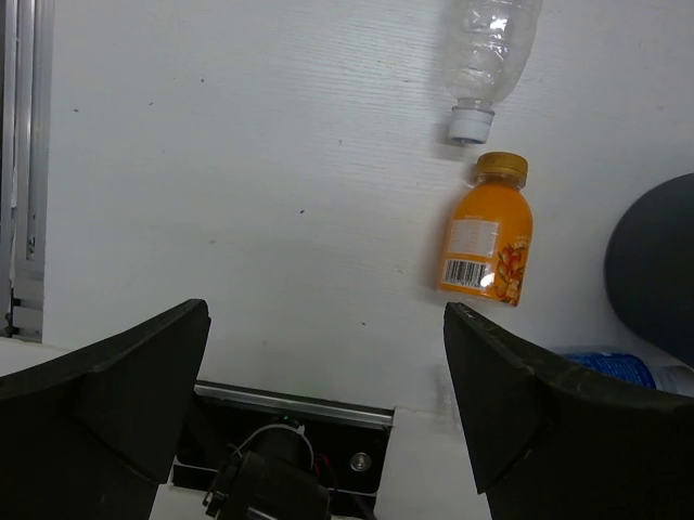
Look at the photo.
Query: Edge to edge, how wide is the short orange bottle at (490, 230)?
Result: 0.059 metres
